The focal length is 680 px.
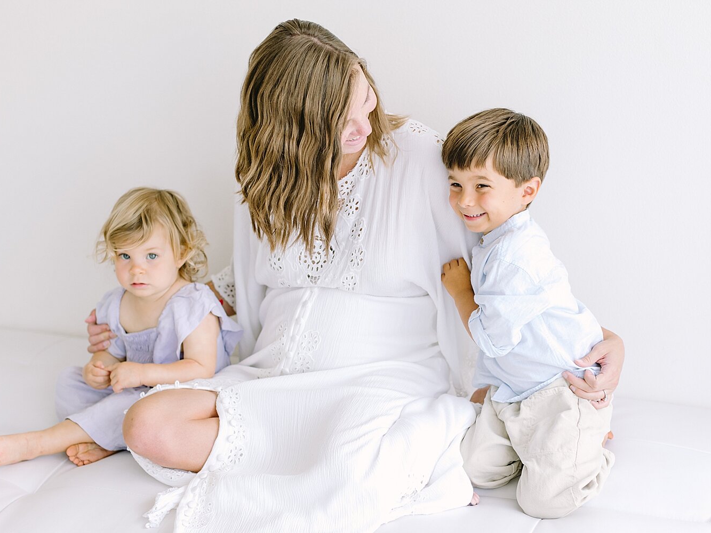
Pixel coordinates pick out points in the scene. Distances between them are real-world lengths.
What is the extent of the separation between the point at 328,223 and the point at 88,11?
1.03 metres

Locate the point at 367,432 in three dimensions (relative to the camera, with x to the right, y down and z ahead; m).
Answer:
(0.02, 0.31, 1.29)

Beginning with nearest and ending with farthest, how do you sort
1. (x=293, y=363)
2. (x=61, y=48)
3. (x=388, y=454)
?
(x=388, y=454)
(x=293, y=363)
(x=61, y=48)

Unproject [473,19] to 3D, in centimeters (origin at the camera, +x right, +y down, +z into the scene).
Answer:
(28, -59, 164)

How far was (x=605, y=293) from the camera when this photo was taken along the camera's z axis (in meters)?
1.70

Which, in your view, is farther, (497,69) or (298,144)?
(497,69)

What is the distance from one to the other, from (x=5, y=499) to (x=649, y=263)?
1.51 meters

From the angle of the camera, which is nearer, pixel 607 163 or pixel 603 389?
pixel 603 389

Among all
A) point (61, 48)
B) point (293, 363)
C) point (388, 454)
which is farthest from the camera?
point (61, 48)

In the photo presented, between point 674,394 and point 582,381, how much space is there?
1.76 feet

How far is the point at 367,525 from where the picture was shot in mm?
1189

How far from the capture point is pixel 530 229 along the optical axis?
1358 mm

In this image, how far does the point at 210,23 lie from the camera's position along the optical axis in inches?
72.0

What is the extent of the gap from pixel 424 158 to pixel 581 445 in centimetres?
66

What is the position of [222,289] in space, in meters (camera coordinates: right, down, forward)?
(-0.35, 0.06, 1.79)

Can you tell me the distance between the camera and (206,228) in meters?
2.00

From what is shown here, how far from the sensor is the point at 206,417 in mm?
1411

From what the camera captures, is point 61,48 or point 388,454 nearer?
point 388,454

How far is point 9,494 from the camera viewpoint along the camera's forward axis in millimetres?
1371

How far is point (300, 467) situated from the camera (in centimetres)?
133

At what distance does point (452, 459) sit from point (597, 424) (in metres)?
0.28

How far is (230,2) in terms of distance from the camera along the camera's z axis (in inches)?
70.8

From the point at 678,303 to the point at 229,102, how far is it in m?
1.27
